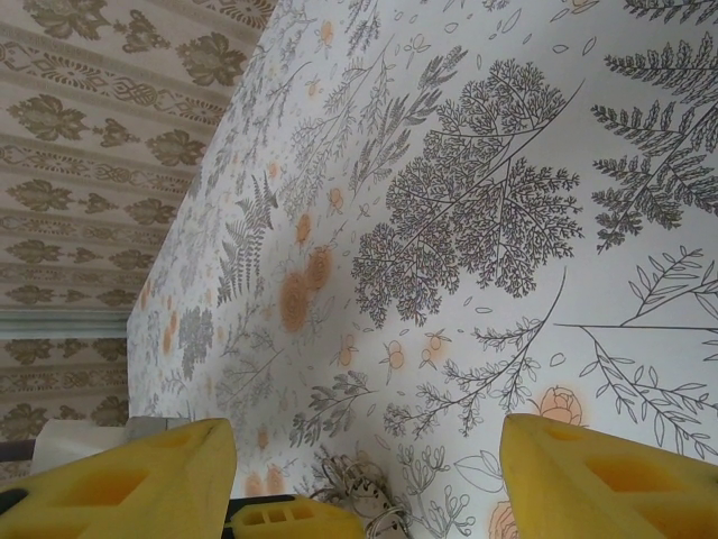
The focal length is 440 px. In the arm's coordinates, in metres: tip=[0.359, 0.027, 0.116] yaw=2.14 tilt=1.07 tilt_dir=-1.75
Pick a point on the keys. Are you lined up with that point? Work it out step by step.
Keys: pixel (366, 484)
Going straight down, the gripper lands at: (600, 400)
Offset right in the image ≈ -0.137 m
Offset up in the image ≈ -0.054 m
Image right, in the arm's axes = (cos(yaw), sin(yaw)) = (cos(2.14), sin(2.14)) = (-0.539, 0.842)
Image up, in the arm's axes = (-sin(yaw), cos(yaw)) = (-0.842, -0.539)
Move = offset right × image right + offset up × image up = -0.137 × (-0.539, 0.842) + (-0.054) × (-0.842, -0.539) = (0.119, -0.086) m
New position = tip + move = (0.359, 0.027) + (0.119, -0.086) = (0.478, -0.059) m
Length of the move = √(0.119² + (-0.086)²) = 0.147 m
Lined up (within 0.02 m)? 0.147 ≥ 0.02, so no
